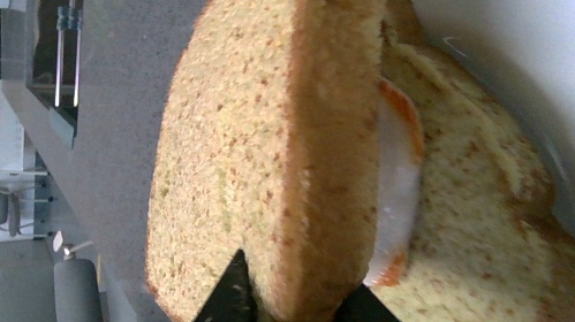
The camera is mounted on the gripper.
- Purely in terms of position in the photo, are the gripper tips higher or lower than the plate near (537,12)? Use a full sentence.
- In the photo, the gripper tips appear lower than the plate near (537,12).
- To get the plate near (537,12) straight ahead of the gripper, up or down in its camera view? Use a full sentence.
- Pointing the TCP at the plate means moving it in the image up.
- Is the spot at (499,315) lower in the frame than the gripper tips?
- Yes.
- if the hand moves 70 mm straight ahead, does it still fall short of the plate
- no
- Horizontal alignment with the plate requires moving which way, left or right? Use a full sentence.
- To center on the plate, the arm must translate right.
